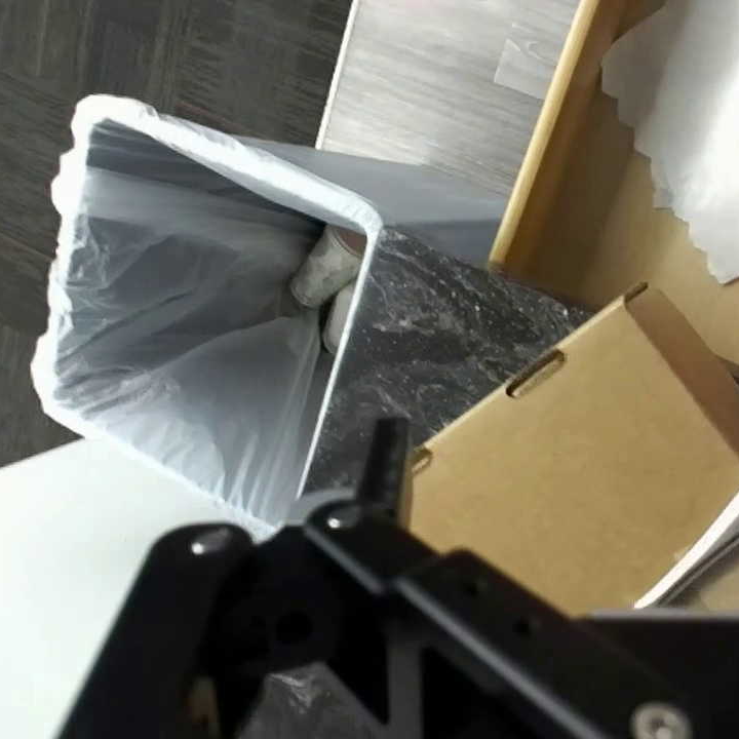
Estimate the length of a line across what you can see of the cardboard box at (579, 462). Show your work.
Physical size ~ 12.3 cm
Edges: (514, 378), (664, 572)
Apparent size = sqrt((664 - 514)**2 + (572 - 378)**2) = 245 px
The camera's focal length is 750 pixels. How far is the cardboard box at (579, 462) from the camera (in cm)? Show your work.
Depth = focal length * physical size / apparent size = 750 * 12.3 / 245 = 37.7 cm
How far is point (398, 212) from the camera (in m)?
0.737
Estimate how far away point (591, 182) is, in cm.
58.3
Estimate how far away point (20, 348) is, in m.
1.897
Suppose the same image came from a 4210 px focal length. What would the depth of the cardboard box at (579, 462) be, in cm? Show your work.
Depth = focal length * physical size / apparent size = 4210 * 12.3 / 245 = 211.4 cm
